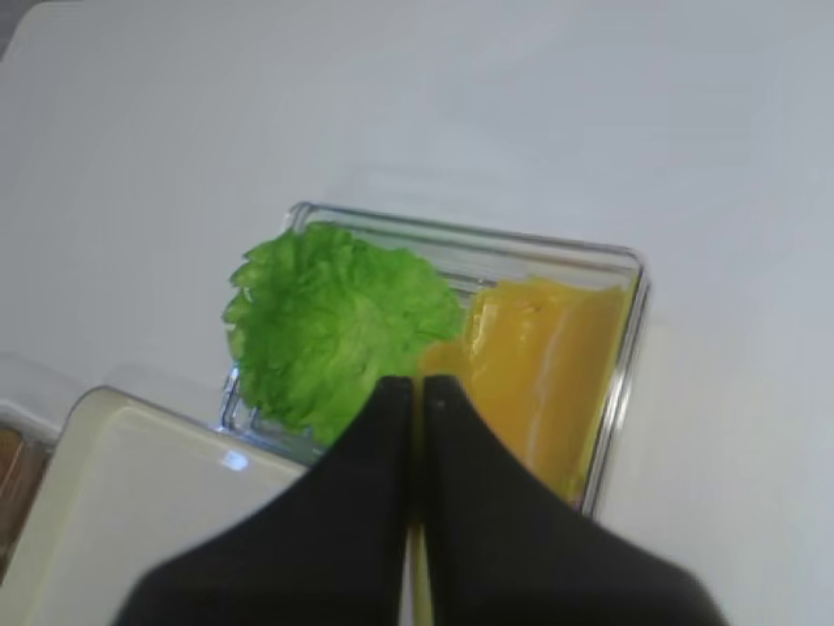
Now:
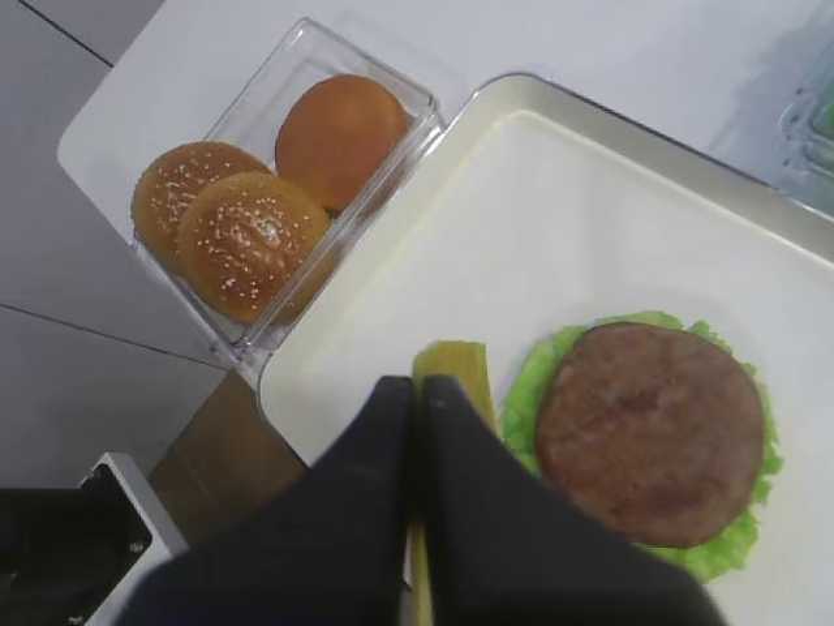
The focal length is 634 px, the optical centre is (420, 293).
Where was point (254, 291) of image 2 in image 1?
out of view
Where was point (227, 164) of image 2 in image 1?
out of view
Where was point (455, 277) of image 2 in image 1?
[93, 579]
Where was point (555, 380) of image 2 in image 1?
out of view
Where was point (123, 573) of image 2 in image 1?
out of view
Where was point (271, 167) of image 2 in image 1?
out of view
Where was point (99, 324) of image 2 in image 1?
out of view
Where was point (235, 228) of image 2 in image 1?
out of view
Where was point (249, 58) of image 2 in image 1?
out of view
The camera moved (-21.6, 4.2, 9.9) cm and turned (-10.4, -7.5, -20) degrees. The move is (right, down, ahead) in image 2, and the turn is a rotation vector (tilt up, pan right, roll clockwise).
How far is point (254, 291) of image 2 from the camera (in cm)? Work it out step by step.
Match in image 1: out of view, so can't triangulate
Estimated depth: about 37.6 cm
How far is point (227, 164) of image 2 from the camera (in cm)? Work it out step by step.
Match in image 1: out of view, so can't triangulate
Estimated depth: about 40.7 cm
